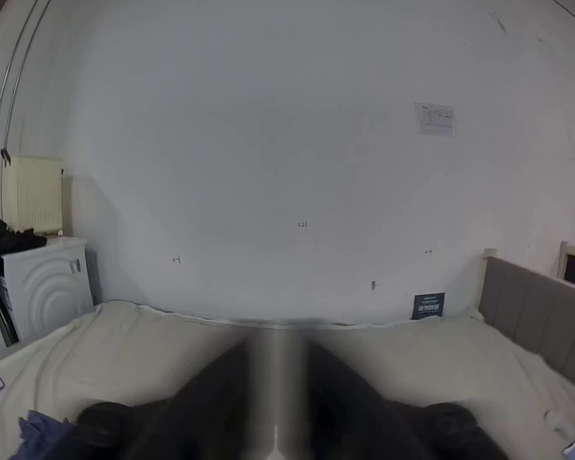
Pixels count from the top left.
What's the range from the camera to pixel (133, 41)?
104.3 cm
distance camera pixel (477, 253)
103.8 cm
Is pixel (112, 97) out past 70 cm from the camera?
Yes
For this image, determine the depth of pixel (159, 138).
111.3 cm
